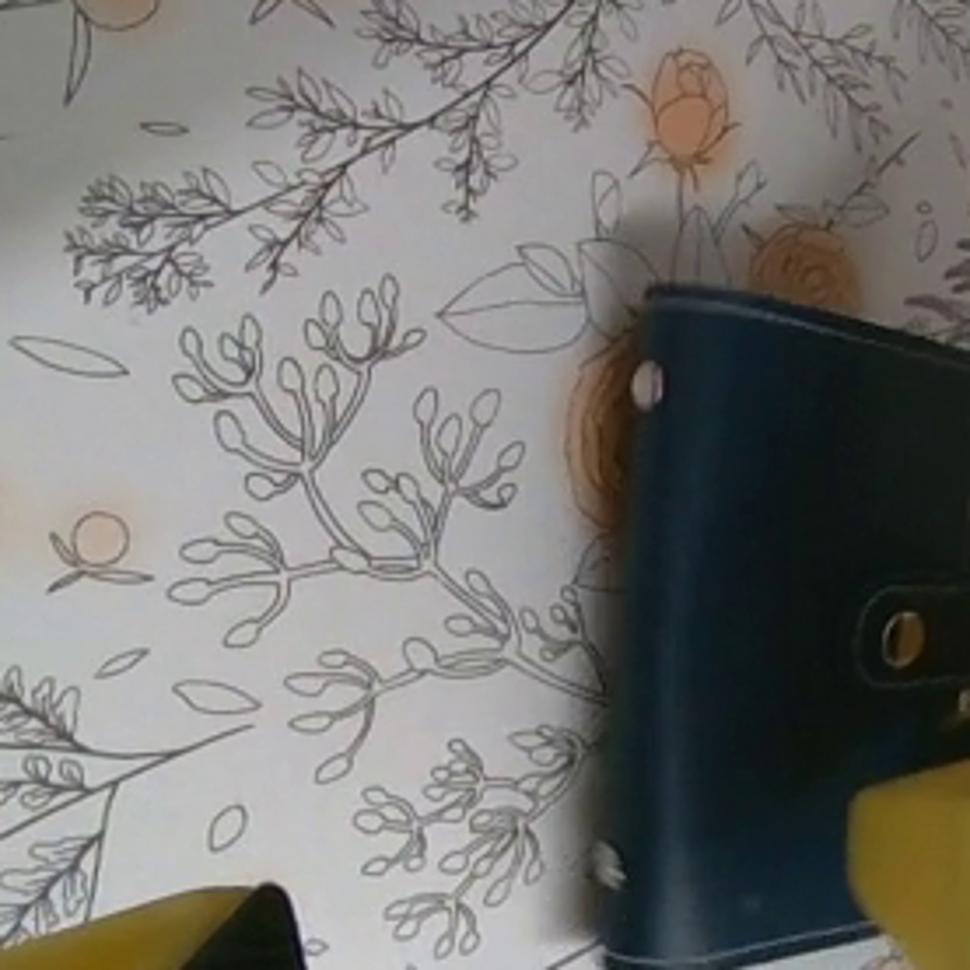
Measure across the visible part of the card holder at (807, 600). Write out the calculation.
Actual span ~ 10.3 cm
Opposite edges: (777, 955), (830, 317)
Apparent span = sqrt((830 - 777)**2 + (955 - 317)**2) = 640 px
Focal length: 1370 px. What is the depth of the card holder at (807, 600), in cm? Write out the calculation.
Depth = focal length * actual span / apparent span = 1370 * 10.3 / 640 = 22.0 cm
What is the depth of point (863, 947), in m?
0.250
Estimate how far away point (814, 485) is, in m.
0.221
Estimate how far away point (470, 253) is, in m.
0.205
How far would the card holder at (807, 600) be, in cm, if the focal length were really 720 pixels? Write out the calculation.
Depth = focal length * actual span / apparent span = 720 * 10.3 / 640 = 11.6 cm
